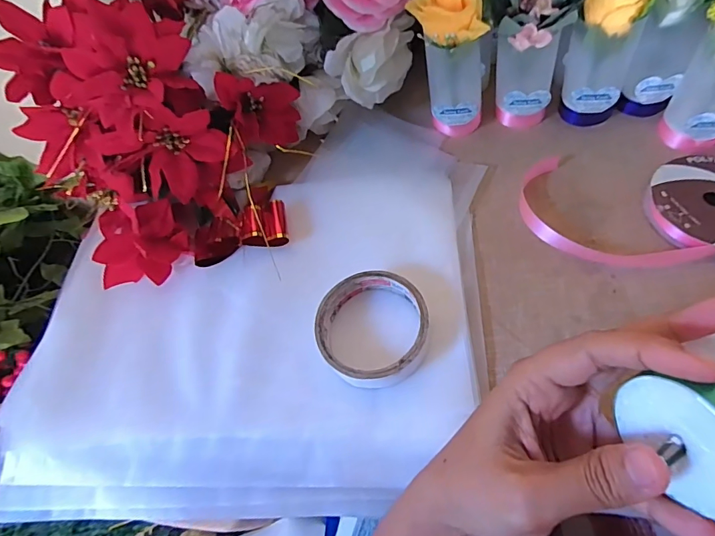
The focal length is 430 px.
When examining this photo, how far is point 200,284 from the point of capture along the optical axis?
0.407 meters

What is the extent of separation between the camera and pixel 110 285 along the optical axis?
0.407m

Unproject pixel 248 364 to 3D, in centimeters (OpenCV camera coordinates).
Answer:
(-8.6, 7.6, 35.8)

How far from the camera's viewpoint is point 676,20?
325 mm

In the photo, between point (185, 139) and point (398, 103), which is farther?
point (398, 103)

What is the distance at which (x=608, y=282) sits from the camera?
0.334 m

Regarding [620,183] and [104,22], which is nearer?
[104,22]

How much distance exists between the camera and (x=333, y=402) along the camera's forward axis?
1.072ft

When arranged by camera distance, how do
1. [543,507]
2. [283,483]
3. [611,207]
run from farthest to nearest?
[611,207]
[283,483]
[543,507]

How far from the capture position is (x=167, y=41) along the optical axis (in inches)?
14.10

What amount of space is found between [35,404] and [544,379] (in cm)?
37.6

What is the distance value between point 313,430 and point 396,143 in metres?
0.286

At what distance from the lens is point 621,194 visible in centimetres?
36.8

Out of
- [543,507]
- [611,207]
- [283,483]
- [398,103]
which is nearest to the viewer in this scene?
[543,507]

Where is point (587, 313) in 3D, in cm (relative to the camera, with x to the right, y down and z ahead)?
(18.2, 3.5, 32.6)

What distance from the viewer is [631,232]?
0.350m

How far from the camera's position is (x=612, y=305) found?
325 millimetres

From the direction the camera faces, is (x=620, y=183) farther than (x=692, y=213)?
Yes

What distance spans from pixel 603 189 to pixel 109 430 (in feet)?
1.505

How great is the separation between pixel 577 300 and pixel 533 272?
0.133 feet

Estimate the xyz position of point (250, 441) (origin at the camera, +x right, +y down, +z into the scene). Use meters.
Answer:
(-0.076, 0.124, 0.331)

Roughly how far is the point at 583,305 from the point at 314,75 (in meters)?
0.344

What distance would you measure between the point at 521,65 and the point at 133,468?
1.546 ft
